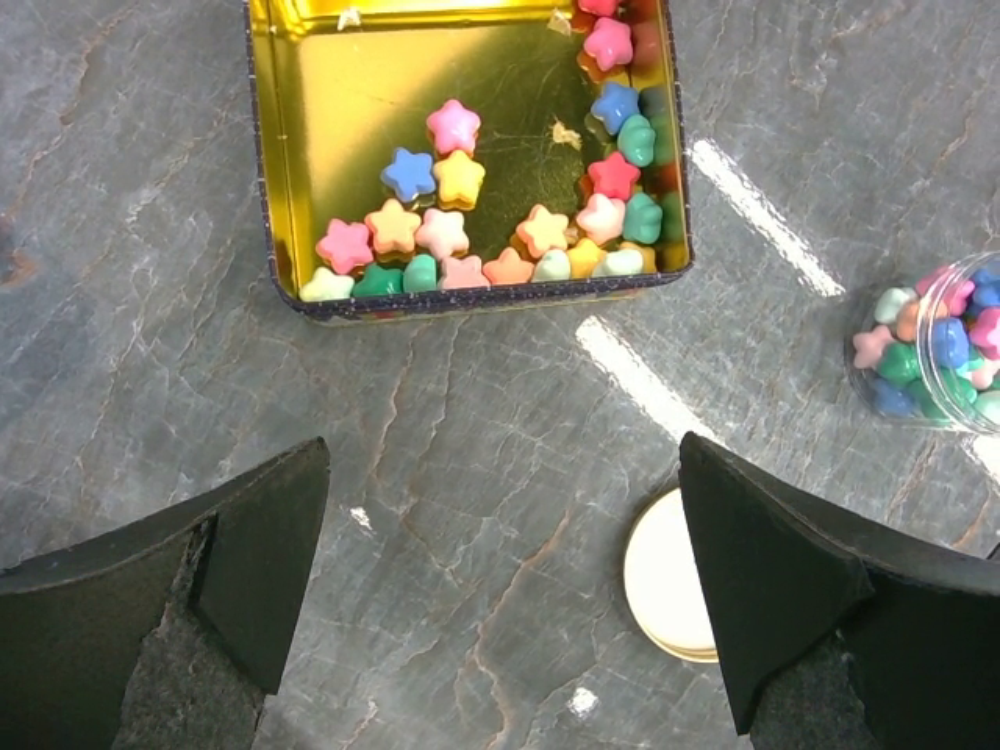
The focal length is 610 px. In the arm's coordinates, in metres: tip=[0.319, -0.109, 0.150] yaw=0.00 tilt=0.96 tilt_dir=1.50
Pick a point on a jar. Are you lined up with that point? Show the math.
Jar: pixel (883, 391)
Where the gripper would land if it went straight down: (477, 440)
Error right in the image: about 0.202 m
Error up in the image: about 0.023 m
Image right, in the arm's axes = (cos(yaw), sin(yaw)) = (cos(0.00), sin(0.00)) = (1.000, 0.000)
Image up, in the arm's axes = (-sin(yaw), cos(yaw)) = (0.000, 1.000)
Move = error right * image right + error up * image up = 0.202 * (1.000, 0.000) + 0.023 * (0.000, 1.000) = (0.202, 0.023) m
New position = tip + move = (0.319, -0.109) + (0.202, 0.023) = (0.521, -0.086) m
Length of the move = sqrt(0.202^2 + 0.023^2) = 0.203 m
Lined up (within 0.02 m)? 0.203 >= 0.02, so no
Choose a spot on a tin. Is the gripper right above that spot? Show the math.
Tin: pixel (405, 80)
Where the gripper would land if it went straight down: (477, 440)
Error right in the image: about -0.035 m
Error up in the image: about 0.169 m
Image right, in the arm's axes = (cos(yaw), sin(yaw)) = (cos(0.00), sin(0.00)) = (1.000, 0.000)
Image up, in the arm's axes = (-sin(yaw), cos(yaw)) = (0.000, 1.000)
Move = error right * image right + error up * image up = -0.035 * (1.000, 0.000) + 0.169 * (0.000, 1.000) = (-0.035, 0.169) m
New position = tip + move = (0.319, -0.109) + (-0.035, 0.169) = (0.284, 0.060) m
Length of the move = sqrt((-0.035)^2 + 0.169^2) = 0.173 m
Lined up (within 0.02 m)? 0.173 >= 0.02, so no
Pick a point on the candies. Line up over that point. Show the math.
Candies: pixel (455, 127)
Where the gripper would land if it went straight down: (477, 440)
Error right in the image: about -0.011 m
Error up in the image: about 0.142 m
Image right, in the arm's axes = (cos(yaw), sin(yaw)) = (cos(0.00), sin(0.00)) = (1.000, 0.000)
Image up, in the arm's axes = (-sin(yaw), cos(yaw)) = (0.000, 1.000)
Move = error right * image right + error up * image up = -0.011 * (1.000, 0.000) + 0.142 * (0.000, 1.000) = (-0.011, 0.142) m
New position = tip + move = (0.319, -0.109) + (-0.011, 0.142) = (0.308, 0.033) m
Length of the move = sqrt((-0.011)^2 + 0.142^2) = 0.142 m
Already lined up (within 0.02 m)? 0.142 >= 0.02, so no
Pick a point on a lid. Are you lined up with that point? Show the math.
Lid: pixel (666, 578)
Where the gripper would land if it went straight down: (477, 440)
Error right in the image: about 0.091 m
Error up in the image: about -0.068 m
Image right, in the arm's axes = (cos(yaw), sin(yaw)) = (cos(0.00), sin(0.00)) = (1.000, 0.000)
Image up, in the arm's axes = (-sin(yaw), cos(yaw)) = (0.000, 1.000)
Move = error right * image right + error up * image up = 0.091 * (1.000, 0.000) + (-0.068) * (0.000, 1.000) = (0.091, -0.068) m
New position = tip + move = (0.319, -0.109) + (0.091, -0.068) = (0.410, -0.177) m
Length of the move = sqrt(0.091^2 + (-0.068)^2) = 0.114 m
Lined up (within 0.02 m)? 0.114 >= 0.02, so no
